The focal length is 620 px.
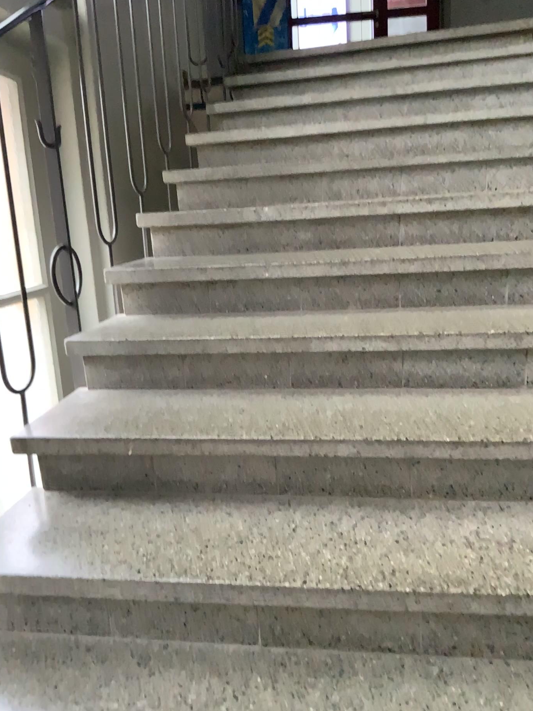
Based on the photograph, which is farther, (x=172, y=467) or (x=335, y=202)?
(x=335, y=202)

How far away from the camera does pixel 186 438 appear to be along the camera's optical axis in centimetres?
146

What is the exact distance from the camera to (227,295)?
6.63ft

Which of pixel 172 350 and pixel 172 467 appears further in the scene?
pixel 172 350

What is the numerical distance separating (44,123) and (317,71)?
1976 mm

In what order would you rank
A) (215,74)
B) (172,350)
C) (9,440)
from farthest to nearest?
(215,74) > (172,350) > (9,440)

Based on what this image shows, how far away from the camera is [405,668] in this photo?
1.15 meters

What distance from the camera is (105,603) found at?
1.25m

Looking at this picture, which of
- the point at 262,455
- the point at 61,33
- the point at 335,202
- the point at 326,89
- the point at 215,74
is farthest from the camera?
the point at 215,74

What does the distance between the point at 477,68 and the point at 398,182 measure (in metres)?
1.01

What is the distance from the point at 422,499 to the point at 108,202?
1.42 m

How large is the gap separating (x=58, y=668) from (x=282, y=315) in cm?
104

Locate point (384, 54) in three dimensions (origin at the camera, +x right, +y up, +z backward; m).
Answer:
(0.65, 1.65, -3.37)

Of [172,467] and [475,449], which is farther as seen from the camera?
[172,467]

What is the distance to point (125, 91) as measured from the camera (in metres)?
3.11

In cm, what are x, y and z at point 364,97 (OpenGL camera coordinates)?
(45, 119, -285)

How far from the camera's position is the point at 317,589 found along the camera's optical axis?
1139 mm

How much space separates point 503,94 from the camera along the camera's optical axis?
2.58 metres

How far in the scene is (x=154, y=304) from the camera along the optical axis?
207cm

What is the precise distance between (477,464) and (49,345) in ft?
6.43

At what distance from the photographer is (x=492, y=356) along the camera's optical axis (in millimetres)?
1619

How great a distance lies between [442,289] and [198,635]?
119 cm

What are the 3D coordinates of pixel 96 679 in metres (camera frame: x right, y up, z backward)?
(-0.32, -0.60, -1.16)
